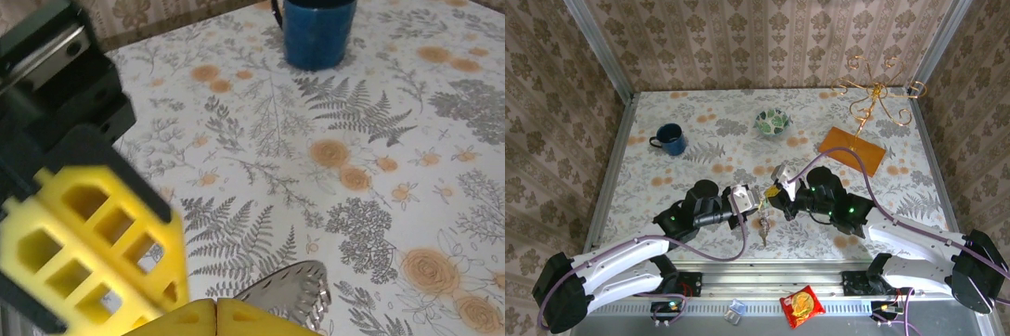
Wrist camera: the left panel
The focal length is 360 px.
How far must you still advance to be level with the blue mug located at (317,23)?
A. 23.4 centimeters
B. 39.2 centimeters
B.

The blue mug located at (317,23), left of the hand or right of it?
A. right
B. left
A.

